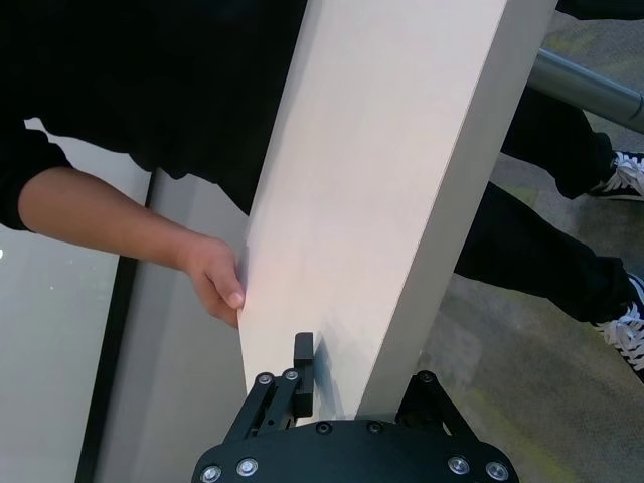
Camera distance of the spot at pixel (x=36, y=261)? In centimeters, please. around 114 cm
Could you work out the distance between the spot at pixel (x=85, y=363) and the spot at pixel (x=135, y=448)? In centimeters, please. around 37 cm
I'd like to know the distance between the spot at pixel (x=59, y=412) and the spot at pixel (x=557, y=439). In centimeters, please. around 143 cm
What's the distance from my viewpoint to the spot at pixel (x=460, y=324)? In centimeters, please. around 126 cm
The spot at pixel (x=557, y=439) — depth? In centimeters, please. around 87 cm
